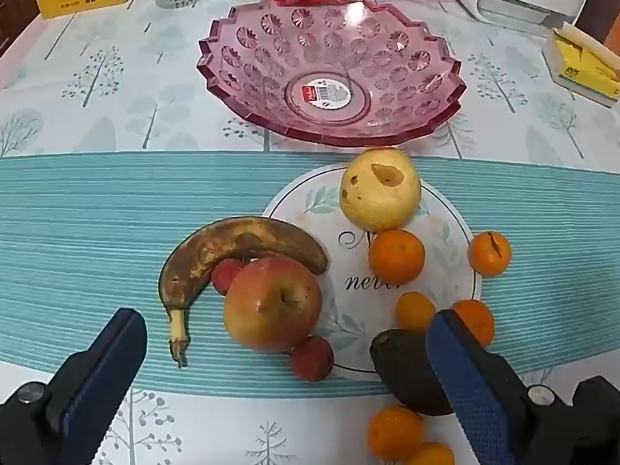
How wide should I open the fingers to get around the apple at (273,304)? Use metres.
0.064 metres
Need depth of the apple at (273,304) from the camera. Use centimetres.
23.5 centimetres
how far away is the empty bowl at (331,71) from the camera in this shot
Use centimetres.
44.7 centimetres
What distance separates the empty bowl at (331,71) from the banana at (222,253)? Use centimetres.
27.7 centimetres
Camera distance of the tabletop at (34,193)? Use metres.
0.347 metres
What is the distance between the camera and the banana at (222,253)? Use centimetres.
29.2 centimetres
